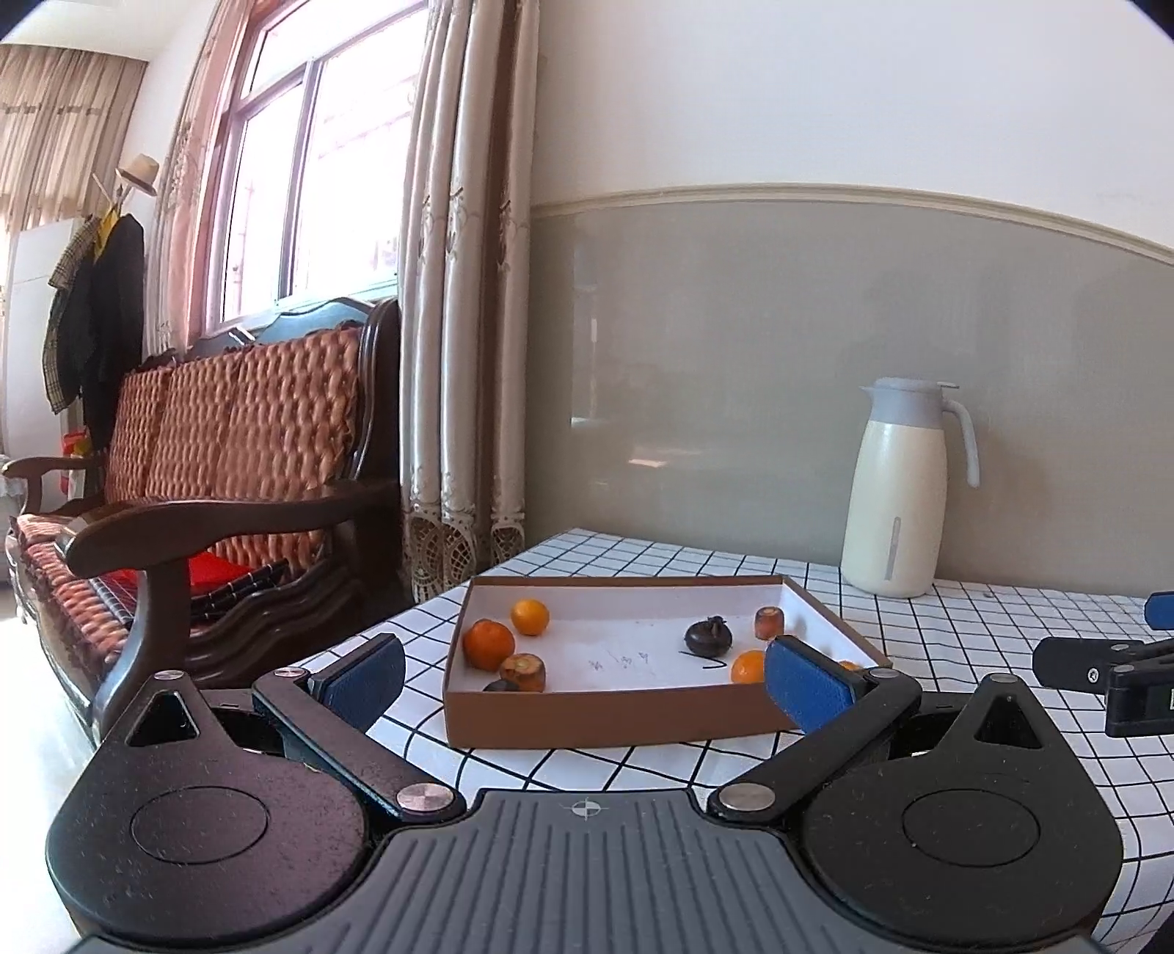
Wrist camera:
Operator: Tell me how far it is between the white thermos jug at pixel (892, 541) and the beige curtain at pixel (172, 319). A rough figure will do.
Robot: 213 cm.
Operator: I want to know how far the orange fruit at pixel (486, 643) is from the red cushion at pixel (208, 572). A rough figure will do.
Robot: 83 cm.
